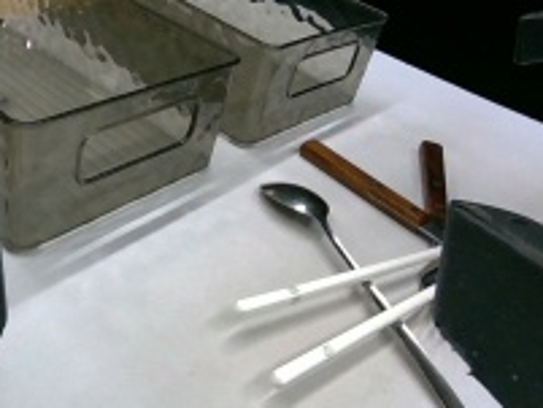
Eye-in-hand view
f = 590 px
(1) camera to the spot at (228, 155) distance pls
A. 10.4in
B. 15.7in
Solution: B
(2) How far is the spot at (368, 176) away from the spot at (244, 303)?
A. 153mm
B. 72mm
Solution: A
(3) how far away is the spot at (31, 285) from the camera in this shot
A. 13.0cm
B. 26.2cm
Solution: B
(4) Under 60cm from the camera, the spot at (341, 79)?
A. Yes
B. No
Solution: A
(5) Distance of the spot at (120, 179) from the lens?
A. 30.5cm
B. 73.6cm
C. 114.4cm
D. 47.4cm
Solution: A
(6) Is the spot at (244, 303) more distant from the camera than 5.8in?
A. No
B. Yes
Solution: B
